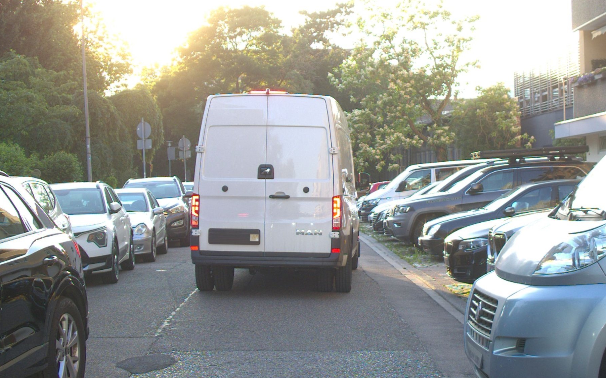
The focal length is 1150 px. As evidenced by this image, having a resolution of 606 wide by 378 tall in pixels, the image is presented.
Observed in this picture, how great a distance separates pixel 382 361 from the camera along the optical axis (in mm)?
9638

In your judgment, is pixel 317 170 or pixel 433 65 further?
pixel 433 65

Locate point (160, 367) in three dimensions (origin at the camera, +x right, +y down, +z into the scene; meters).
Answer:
(-1.18, 1.47, 9.54)

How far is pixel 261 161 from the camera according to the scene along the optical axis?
46.7 ft

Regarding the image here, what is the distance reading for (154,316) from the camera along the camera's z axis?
12769mm

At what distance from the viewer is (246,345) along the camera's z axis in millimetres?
10512

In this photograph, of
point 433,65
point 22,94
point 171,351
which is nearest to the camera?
point 171,351

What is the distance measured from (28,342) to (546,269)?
3061mm

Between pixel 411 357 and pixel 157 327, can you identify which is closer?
pixel 411 357

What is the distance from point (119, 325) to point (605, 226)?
661 centimetres

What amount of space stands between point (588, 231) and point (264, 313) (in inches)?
265

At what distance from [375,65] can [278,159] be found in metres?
55.2

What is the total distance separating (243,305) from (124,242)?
12.2 ft

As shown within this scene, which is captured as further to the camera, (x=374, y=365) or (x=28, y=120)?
(x=28, y=120)

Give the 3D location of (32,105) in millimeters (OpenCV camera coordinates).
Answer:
(-9233, -2849, 39215)

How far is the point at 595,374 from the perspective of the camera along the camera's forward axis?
6190mm

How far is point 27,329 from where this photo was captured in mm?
6626

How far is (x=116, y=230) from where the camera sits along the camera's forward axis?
1670cm

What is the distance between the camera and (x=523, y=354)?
21.4ft

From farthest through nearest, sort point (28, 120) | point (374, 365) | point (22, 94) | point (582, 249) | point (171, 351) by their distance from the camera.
point (28, 120)
point (22, 94)
point (171, 351)
point (374, 365)
point (582, 249)

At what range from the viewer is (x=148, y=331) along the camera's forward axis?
11672 millimetres

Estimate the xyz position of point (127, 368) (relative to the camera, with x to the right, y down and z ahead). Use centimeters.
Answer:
(-145, 148, 954)

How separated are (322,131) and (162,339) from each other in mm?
4089
